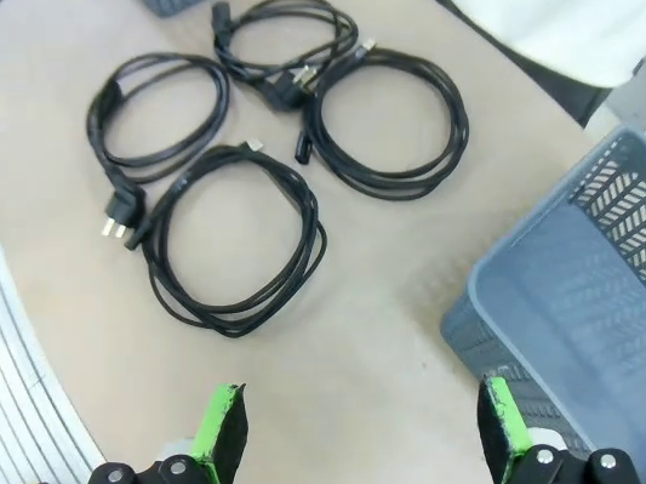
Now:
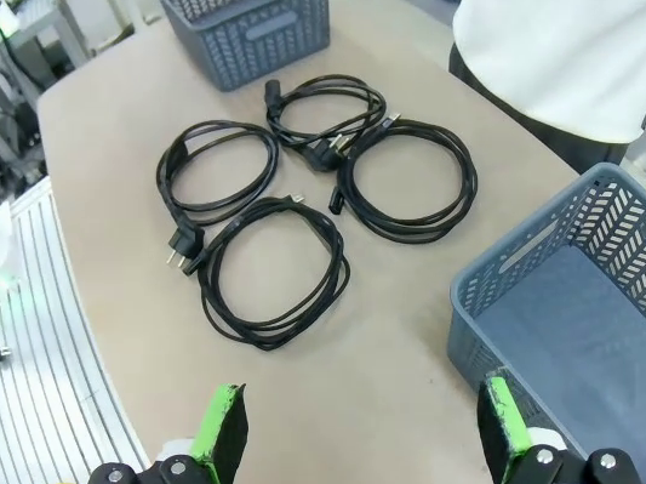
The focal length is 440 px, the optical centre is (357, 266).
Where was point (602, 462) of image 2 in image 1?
on the gripper
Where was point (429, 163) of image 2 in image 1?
[410, 101]
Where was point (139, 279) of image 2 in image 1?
[75, 255]
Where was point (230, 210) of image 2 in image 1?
[175, 162]
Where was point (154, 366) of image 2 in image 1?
[103, 362]
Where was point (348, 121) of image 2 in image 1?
[313, 51]
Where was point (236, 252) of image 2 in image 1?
[185, 215]
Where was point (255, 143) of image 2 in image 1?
[201, 78]
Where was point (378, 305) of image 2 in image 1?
[360, 276]
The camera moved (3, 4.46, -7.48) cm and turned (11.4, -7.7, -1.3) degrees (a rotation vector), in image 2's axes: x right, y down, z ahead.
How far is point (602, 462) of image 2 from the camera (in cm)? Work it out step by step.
Match in image 1: it moves with the camera, so can't triangulate
Depth: about 8.4 cm
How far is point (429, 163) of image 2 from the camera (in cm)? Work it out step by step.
Match in image 1: (410, 101)
Lens distortion: too large to triangulate
Depth: about 52.6 cm
